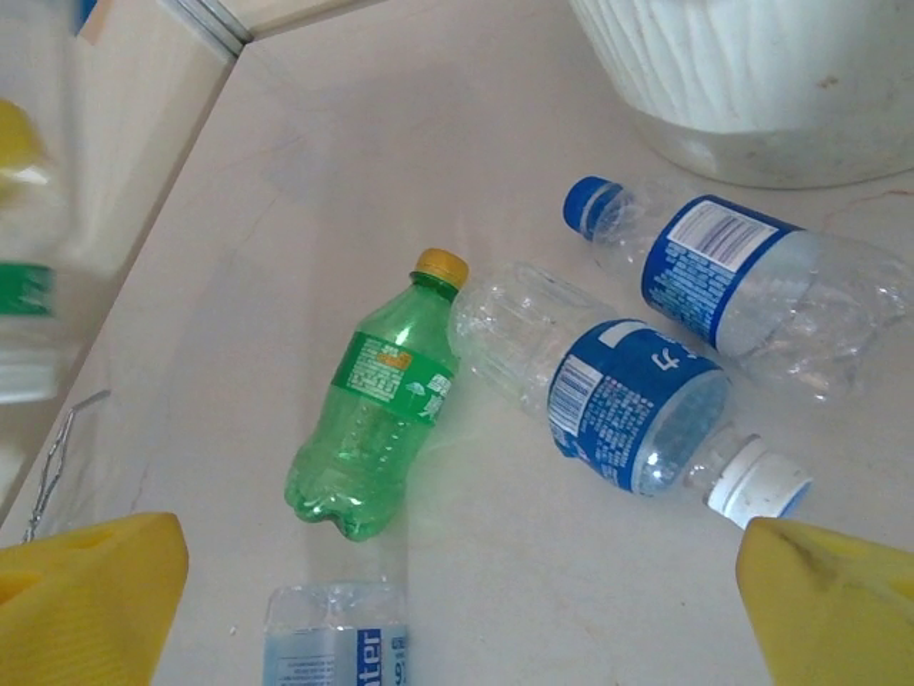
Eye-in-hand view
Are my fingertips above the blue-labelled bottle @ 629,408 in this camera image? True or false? False.
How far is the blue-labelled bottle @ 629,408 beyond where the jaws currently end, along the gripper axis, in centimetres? 10.5 cm forward.
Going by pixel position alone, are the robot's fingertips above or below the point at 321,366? Below.
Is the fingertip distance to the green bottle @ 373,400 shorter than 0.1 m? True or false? false
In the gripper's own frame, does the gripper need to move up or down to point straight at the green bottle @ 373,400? Down.
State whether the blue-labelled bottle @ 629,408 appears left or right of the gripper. Right.
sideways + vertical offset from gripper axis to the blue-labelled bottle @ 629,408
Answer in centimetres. 6.2 cm right, then 4.2 cm down.
